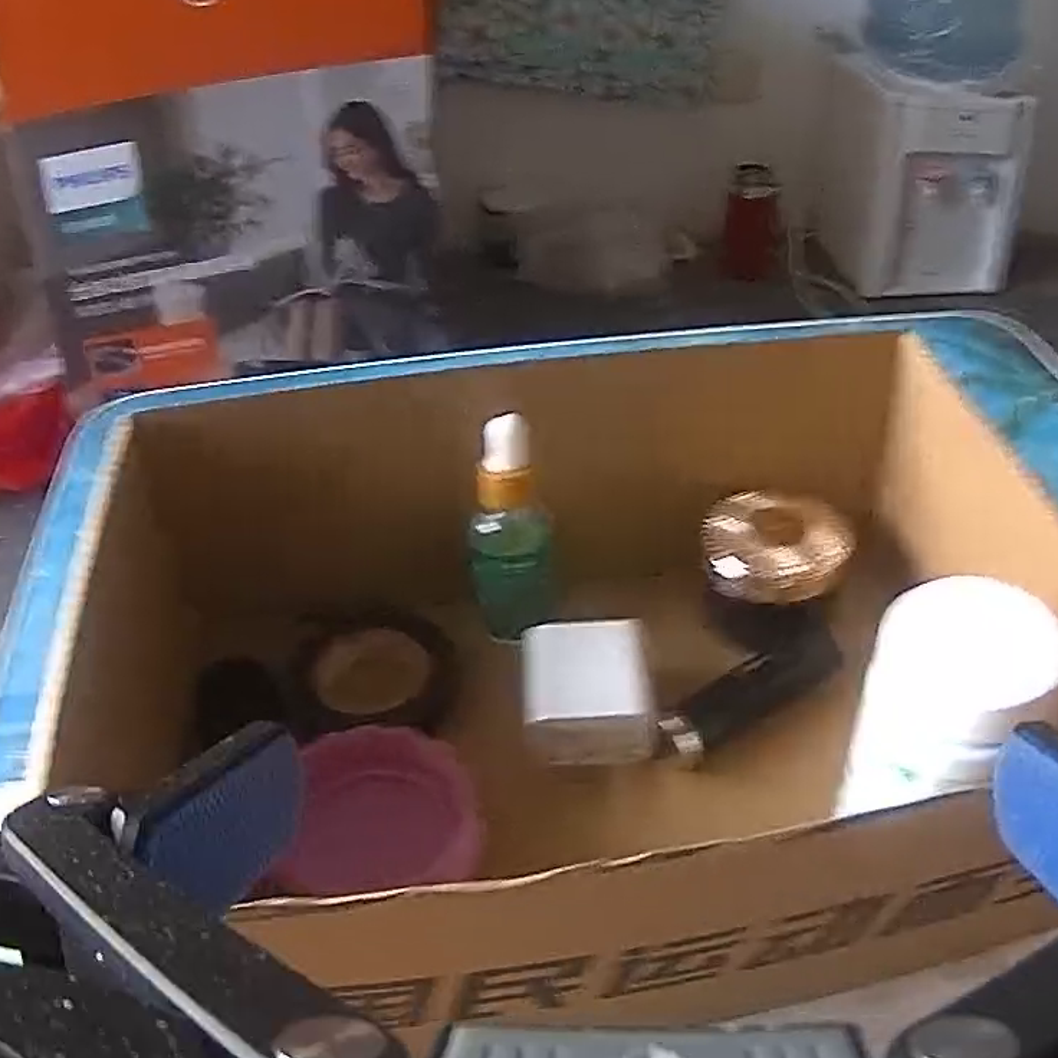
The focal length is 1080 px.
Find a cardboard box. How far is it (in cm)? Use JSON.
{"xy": [640, 916], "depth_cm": 24.4}
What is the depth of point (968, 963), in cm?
32.2
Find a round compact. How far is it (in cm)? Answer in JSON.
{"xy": [367, 674], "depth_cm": 41.3}
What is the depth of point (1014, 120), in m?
1.547
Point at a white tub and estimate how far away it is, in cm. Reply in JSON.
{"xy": [956, 674], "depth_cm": 28.8}
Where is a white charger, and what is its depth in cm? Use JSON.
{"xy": [582, 695], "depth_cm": 38.9}
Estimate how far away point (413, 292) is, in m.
1.147
